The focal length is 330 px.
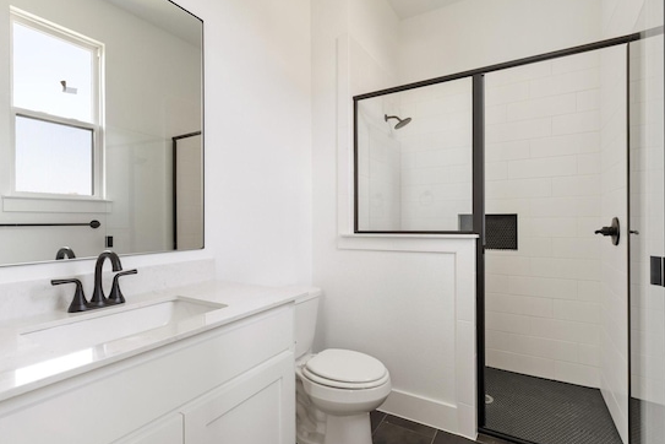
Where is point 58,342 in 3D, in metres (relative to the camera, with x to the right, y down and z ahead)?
(-0.74, 0.33, 0.95)

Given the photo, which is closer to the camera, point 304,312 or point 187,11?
point 187,11

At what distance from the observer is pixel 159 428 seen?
804mm

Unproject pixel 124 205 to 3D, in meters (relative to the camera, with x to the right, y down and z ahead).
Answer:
(-0.77, -0.06, 1.28)

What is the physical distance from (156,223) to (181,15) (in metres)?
0.91

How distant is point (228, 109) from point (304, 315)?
3.74 feet

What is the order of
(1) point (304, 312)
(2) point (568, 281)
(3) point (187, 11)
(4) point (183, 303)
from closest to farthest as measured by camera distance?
(4) point (183, 303), (3) point (187, 11), (1) point (304, 312), (2) point (568, 281)

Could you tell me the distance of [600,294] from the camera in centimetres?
207

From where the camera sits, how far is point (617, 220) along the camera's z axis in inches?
63.3

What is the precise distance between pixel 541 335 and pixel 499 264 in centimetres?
56

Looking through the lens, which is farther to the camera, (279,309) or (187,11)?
(187,11)

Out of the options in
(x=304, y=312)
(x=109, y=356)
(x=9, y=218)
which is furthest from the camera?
(x=304, y=312)

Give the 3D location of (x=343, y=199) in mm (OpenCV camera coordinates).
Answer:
(78, -147, 2154)

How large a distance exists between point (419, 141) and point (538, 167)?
37.2 inches

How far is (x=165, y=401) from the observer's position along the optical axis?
0.82 m

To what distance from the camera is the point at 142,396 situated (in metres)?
0.77

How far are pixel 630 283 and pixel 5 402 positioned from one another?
2001 mm

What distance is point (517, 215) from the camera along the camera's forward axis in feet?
7.83

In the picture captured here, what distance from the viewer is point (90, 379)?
687mm

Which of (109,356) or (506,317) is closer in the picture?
(109,356)

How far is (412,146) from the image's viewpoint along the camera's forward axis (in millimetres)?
2127

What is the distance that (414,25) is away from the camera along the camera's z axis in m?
2.90

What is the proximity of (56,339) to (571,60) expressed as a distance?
3.01m
